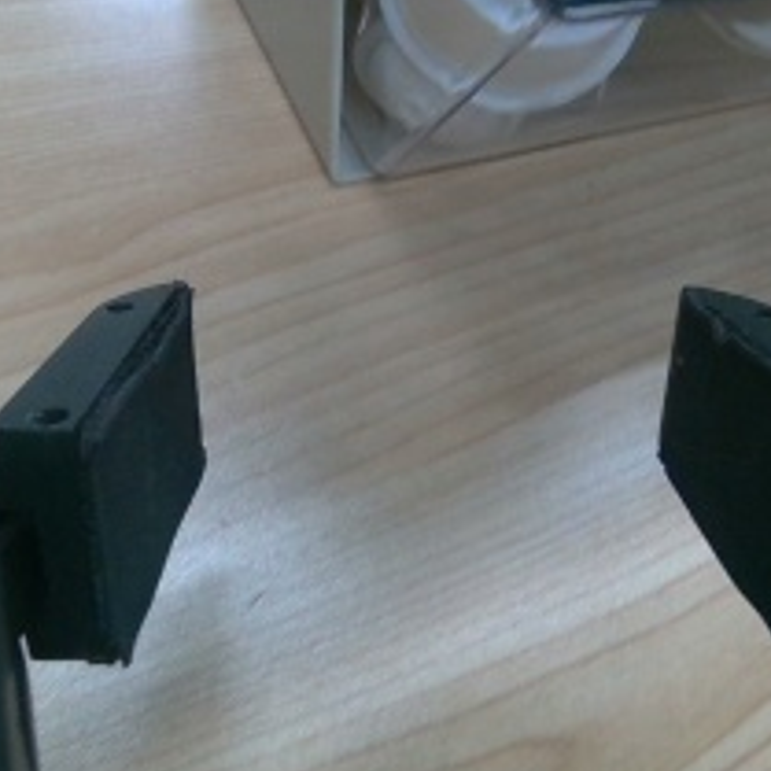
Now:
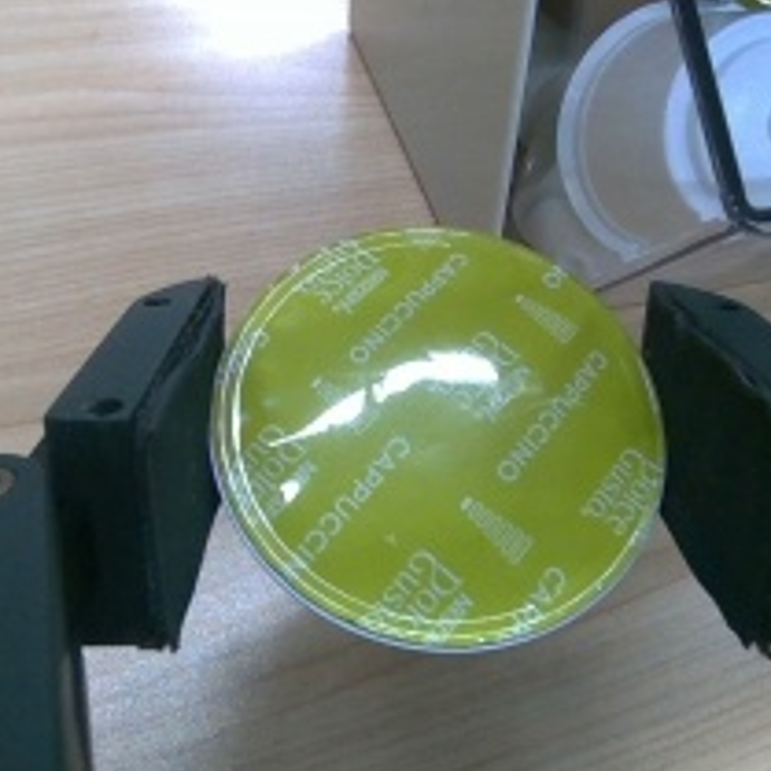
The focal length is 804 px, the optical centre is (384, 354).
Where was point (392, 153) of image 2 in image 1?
[235, 23]
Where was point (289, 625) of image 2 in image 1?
hidden
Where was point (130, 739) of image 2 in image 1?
out of view
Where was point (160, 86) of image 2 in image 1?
out of view
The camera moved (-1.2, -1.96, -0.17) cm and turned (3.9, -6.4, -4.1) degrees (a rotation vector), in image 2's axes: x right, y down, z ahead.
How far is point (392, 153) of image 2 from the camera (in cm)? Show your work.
Same point in image 1: (235, 23)
Lens distortion: small
Without the rotation = (235, 23) rotated by (-3.9, 6.4, 4.1) degrees = (350, 83)
Shift in y = 83 - 153 = -70 px
Pixels from centre = 83 - 354 = -271 px
Depth = (focal length * move down - pixels from centre * move ahead) / shift = (804 * (-1.96) - (-271) * (-0.17)) / (-70) = (-1575.84 - 46.07) / (-70) = -1621.91 / (-70) = 23.2 cm
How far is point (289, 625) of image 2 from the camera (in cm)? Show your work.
Same point in image 1: hidden, so can't triangulate
Depth by eye ≈ 14.9 cm
